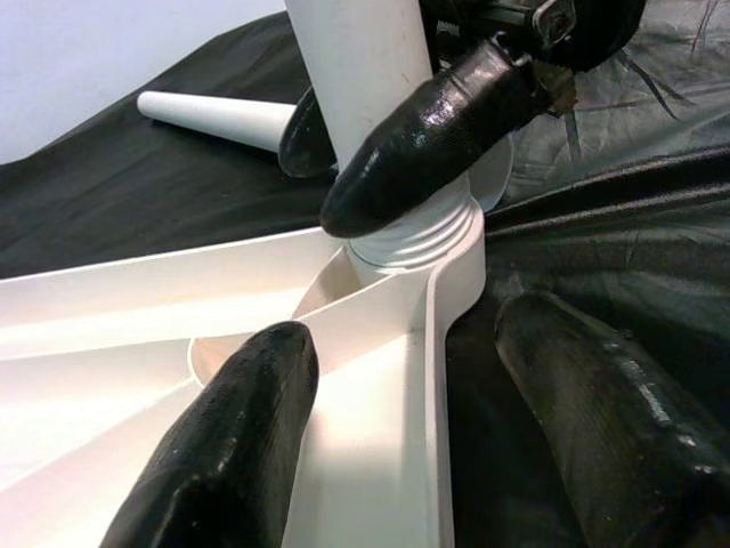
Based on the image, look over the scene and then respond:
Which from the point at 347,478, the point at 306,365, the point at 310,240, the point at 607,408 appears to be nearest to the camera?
the point at 607,408

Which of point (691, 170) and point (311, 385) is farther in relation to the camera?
point (691, 170)

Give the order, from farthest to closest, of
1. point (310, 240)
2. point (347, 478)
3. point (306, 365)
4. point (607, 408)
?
1. point (310, 240)
2. point (347, 478)
3. point (306, 365)
4. point (607, 408)

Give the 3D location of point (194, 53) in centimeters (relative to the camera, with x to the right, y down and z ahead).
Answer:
(-20.7, -26.3, 54.3)

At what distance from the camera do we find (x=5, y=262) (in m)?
0.32

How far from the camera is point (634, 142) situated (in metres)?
0.21

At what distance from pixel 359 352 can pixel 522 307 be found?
7.7cm

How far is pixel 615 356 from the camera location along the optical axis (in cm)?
6.8

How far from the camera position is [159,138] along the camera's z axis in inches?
15.98

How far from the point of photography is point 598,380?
68mm

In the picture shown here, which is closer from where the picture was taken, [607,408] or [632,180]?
[607,408]

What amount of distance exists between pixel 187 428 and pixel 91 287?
191 millimetres

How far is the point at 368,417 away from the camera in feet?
0.47

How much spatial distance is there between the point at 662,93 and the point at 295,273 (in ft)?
0.68

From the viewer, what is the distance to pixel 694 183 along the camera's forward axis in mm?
188

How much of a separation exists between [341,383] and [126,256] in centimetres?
19.0

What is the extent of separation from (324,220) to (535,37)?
7.6cm

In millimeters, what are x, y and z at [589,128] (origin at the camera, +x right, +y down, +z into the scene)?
(111, -73, 230)

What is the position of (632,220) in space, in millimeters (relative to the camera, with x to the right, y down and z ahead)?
(107, -22, 186)

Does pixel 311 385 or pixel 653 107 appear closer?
pixel 311 385

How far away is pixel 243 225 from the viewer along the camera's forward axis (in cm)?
26.2

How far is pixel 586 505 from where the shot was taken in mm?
72

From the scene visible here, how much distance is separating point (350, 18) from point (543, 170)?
0.14m
